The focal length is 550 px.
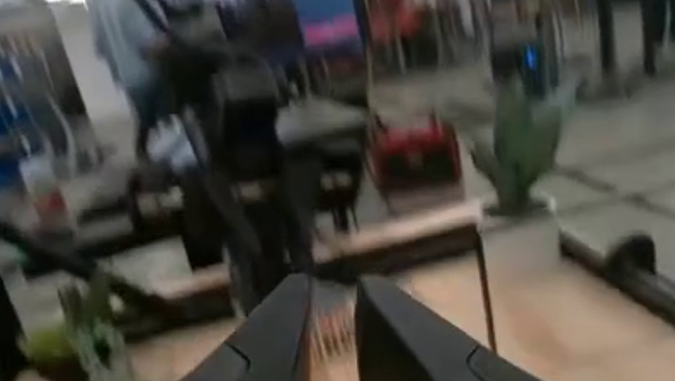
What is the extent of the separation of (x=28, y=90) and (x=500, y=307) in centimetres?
399.2

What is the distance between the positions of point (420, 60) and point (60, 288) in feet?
13.541

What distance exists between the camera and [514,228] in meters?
0.672

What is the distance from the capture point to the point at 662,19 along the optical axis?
14.890ft

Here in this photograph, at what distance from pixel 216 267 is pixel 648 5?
4.720 m

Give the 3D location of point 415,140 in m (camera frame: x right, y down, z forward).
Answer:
(0.453, -0.295, 3.292)

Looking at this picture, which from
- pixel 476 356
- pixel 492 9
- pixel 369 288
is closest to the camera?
pixel 476 356

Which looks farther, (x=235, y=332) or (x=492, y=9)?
(x=492, y=9)

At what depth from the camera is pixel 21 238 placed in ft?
2.165

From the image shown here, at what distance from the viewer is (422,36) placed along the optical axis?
445.4 centimetres

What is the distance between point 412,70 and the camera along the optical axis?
4.504 m

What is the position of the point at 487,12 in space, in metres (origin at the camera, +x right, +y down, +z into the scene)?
(1.167, -1.401, 4.453)

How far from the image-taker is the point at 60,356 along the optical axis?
1.985 ft

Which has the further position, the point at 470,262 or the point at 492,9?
the point at 492,9

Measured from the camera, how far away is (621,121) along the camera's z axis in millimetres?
4151

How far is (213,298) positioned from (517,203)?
0.432 m

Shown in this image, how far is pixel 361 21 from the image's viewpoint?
889 mm

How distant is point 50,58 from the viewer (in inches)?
148.25

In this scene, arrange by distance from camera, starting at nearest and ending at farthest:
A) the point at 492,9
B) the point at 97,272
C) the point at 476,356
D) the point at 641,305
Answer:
the point at 476,356
the point at 641,305
the point at 97,272
the point at 492,9

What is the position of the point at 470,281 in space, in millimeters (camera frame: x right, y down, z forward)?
(168, 117, 713)

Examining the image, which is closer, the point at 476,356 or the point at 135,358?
the point at 476,356

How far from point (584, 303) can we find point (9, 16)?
4185mm

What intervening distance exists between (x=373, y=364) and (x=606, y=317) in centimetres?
58.0
